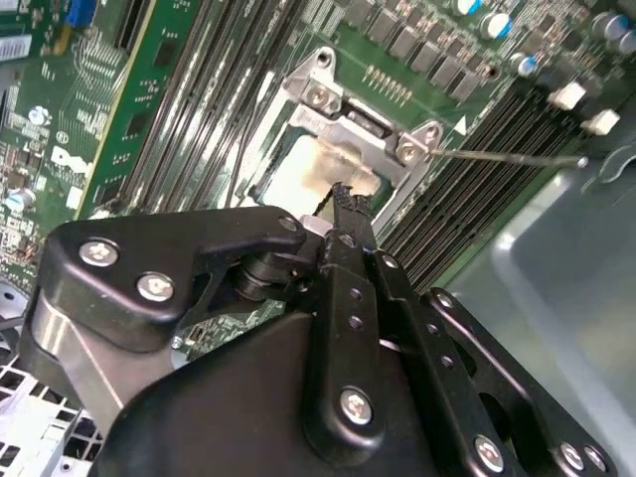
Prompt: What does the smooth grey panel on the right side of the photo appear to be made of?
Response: Metal

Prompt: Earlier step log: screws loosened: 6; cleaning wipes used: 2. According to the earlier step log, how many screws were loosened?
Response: 6 screws

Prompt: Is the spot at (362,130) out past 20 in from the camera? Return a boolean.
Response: false

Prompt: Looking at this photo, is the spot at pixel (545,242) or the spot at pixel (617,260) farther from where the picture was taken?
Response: spot at pixel (545,242)

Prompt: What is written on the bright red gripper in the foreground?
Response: The gripper is black, not red.

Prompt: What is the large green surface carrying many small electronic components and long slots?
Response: It is a computer circuit board, apparently a motherboard.

